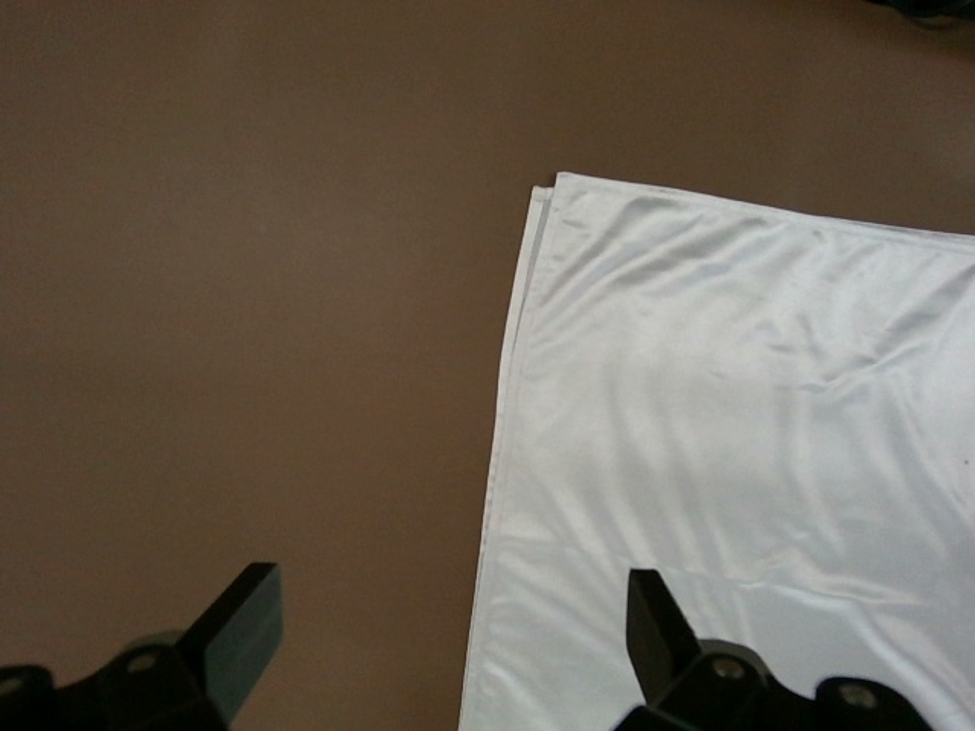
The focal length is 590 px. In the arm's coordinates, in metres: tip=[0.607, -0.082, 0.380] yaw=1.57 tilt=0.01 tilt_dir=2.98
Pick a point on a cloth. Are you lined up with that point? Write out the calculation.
Cloth: at (736, 384)
Going straight down, the gripper lands at: (481, 405)
Error right in the image ~ 0.236 m
Error up in the image ~ 0.015 m
Image right, in the arm's axes = (cos(yaw), sin(yaw)) = (cos(1.57), sin(1.57)) = (0.001, 1.000)
Image up, in the arm's axes = (-sin(yaw), cos(yaw)) = (-1.000, 0.001)
Move = error right * image right + error up * image up = 0.236 * (0.001, 1.000) + 0.015 * (-1.000, 0.001) = (-0.015, 0.236) m
Target = tip + move = (0.607, -0.082) + (-0.015, 0.236) = (0.592, 0.154) m
Distance to move = sqrt((-0.015)**2 + 0.236**2) = 0.236 m
Lined up (within 0.02 m)? 0.236 >= 0.02, so no
